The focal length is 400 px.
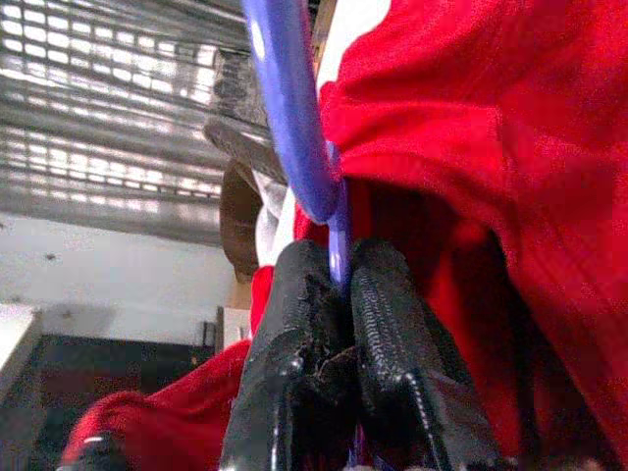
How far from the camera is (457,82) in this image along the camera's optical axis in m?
0.12

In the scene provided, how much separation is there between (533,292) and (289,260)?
6.2 cm

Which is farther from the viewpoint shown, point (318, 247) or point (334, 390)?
point (318, 247)

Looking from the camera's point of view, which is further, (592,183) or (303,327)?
(592,183)

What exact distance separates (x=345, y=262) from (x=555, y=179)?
0.192 ft

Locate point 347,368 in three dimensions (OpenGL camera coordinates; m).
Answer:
(0.005, -0.022, -0.064)

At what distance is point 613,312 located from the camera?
90mm

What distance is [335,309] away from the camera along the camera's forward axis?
72 millimetres

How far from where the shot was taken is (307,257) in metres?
0.08

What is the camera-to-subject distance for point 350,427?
0.06m

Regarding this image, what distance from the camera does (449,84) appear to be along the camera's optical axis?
4.54 inches

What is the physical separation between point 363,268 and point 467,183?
34 millimetres

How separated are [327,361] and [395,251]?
31mm

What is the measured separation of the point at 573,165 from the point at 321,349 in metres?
0.08

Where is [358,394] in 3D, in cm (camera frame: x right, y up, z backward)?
(0.7, -2.7, -6.4)

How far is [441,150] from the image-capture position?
0.09 meters

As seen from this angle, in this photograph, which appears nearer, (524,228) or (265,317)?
(265,317)

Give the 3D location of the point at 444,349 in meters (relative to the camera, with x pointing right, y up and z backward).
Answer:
(0.021, -0.019, -0.063)

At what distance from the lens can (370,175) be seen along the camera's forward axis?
0.09 m

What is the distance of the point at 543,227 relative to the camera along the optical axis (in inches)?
3.74

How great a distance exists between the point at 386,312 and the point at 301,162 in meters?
0.03
